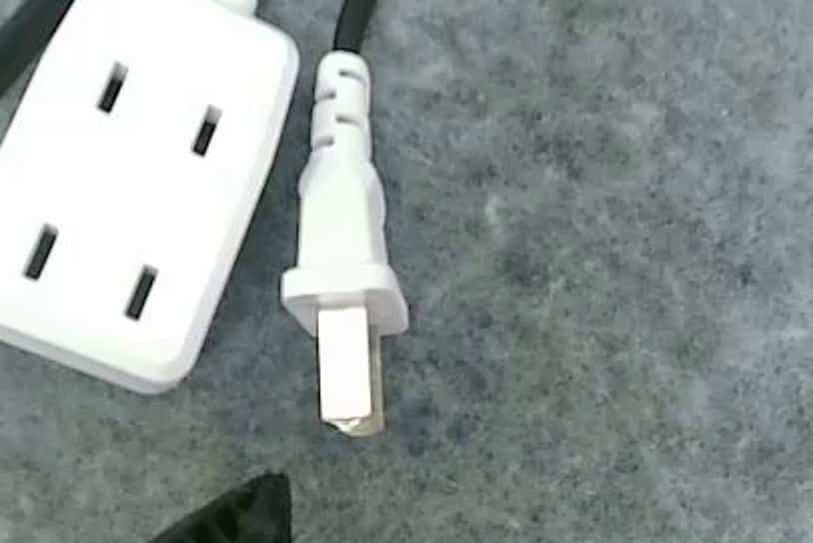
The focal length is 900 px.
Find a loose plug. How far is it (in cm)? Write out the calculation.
Position in the image: (351, 261)
Opposite edges: (314, 111), (366, 435)
Apparent size = √((366 - 314)² + (435 - 111)²) = 328 px
True size ≈ 4.5 cm
Depth = focal length · true size / apparent size = 900 · 4.5 / 328 = 12.3 cm
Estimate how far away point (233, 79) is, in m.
0.113
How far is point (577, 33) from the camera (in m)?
0.143
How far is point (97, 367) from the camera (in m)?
0.109
